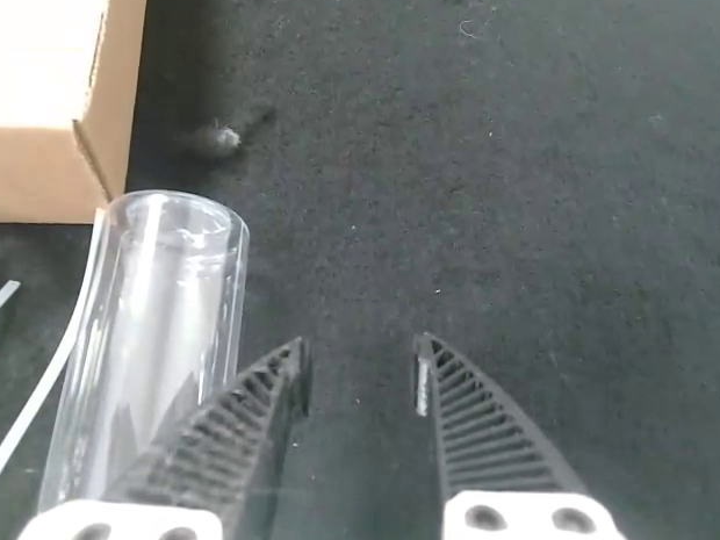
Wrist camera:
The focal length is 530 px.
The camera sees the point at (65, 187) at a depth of 16.7cm.
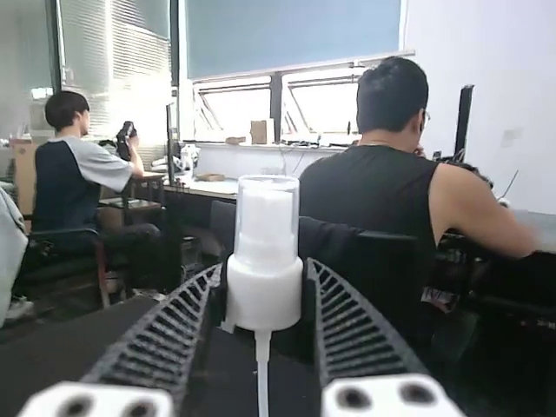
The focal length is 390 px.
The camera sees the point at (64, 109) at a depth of 200.0cm.
